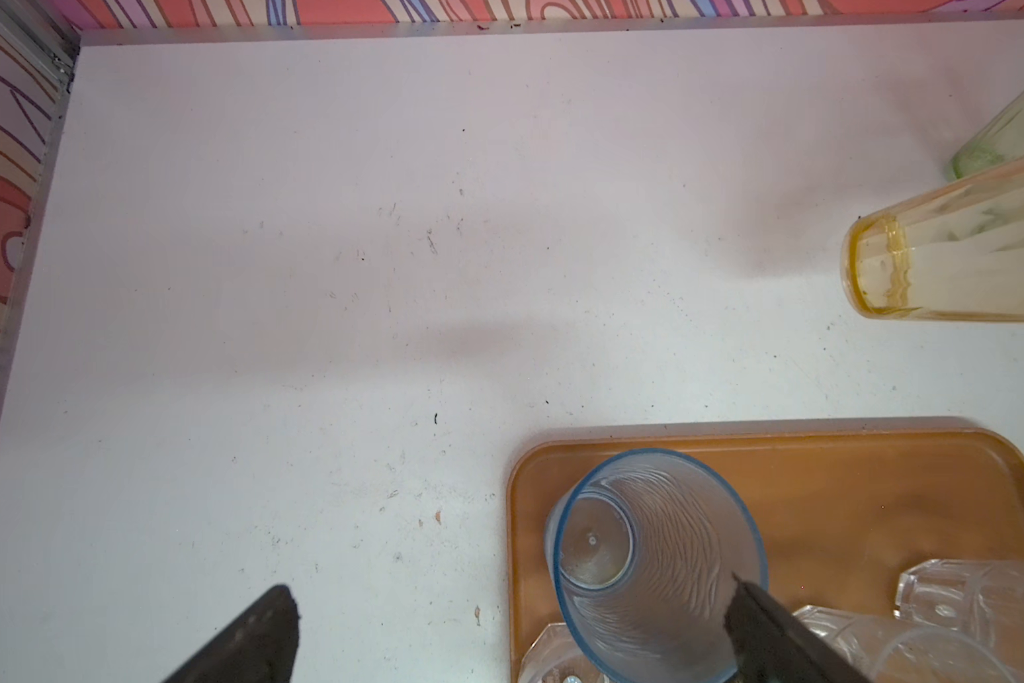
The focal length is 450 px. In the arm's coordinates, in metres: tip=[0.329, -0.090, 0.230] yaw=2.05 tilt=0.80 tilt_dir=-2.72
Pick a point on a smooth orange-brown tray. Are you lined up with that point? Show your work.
Smooth orange-brown tray: at (863, 503)
Where the gripper would land, going straight down: (491, 556)
Gap right in the image: about 0.265 m
Gap up in the image: about 0.029 m
Image right, in the arm's axes = (cos(yaw), sin(yaw)) = (cos(2.05), sin(2.05)) = (-0.461, 0.887)
Image up, in the arm's axes = (-sin(yaw), cos(yaw)) = (-0.887, -0.461)
Move = gap right * image right + gap up * image up = 0.265 * (-0.461, 0.887) + 0.029 * (-0.887, -0.461) = (-0.148, 0.222) m
Goal = tip + move = (0.329, -0.090) + (-0.148, 0.222) = (0.181, 0.132) m
Length of the move = sqrt((-0.148)^2 + 0.222^2) = 0.267 m
Lined up (within 0.02 m)? 0.267 >= 0.02, so no
